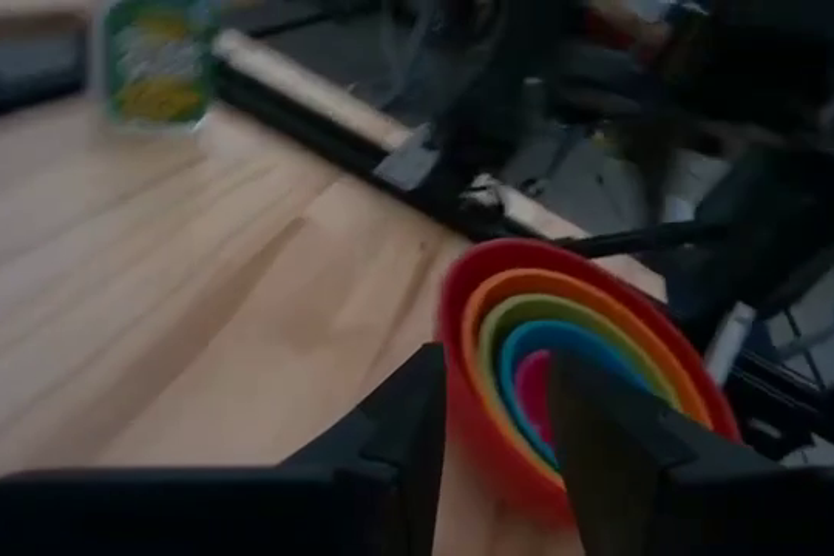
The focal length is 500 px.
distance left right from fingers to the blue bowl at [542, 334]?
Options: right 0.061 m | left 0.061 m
right 0.061 m
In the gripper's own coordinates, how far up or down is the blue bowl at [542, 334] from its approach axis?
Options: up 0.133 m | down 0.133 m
down 0.133 m
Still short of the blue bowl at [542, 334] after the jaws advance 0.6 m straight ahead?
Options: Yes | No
No
